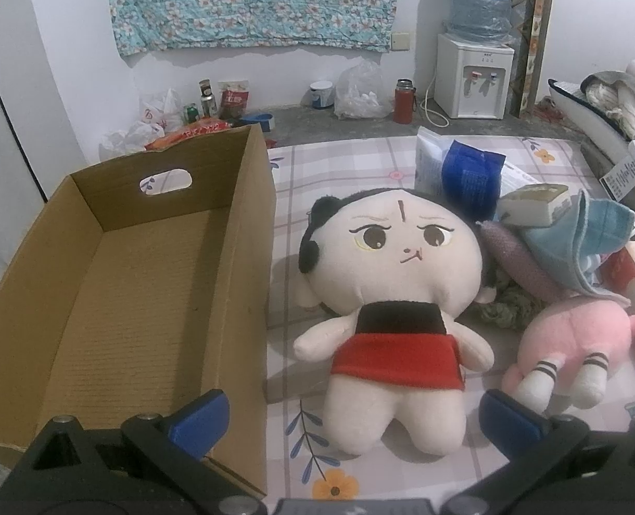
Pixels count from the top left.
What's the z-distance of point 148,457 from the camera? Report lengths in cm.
7.1
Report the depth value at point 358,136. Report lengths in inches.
58.0
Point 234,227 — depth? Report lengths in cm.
31.0
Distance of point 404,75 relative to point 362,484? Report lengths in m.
1.755
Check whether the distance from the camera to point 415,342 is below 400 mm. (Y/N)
Y
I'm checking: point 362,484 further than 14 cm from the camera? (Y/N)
Y
